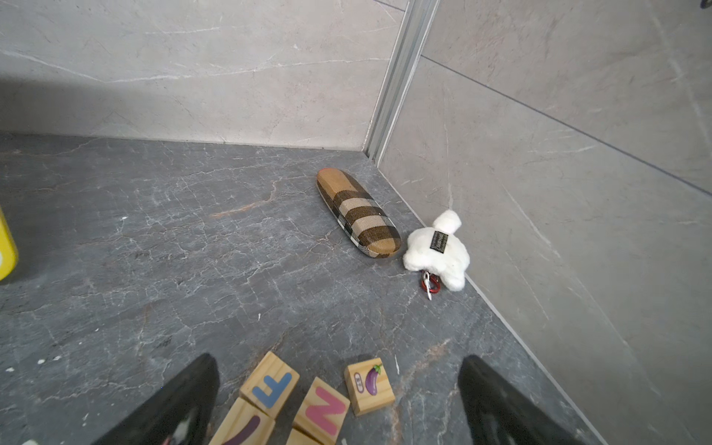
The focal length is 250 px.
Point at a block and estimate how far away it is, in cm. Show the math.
Location: (372, 394)
Endpoints: (348, 392), (388, 378)
Size in the image = √((388 − 348)² + (392 − 378)²) = 42 px
True size ≈ 3.3 cm
Distance from the camera = focal length × true size ÷ size in the image = 250 × 3.3 ÷ 42 = 19.6 cm
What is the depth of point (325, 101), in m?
0.475
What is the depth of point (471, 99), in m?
0.387
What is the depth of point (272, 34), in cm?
37.8
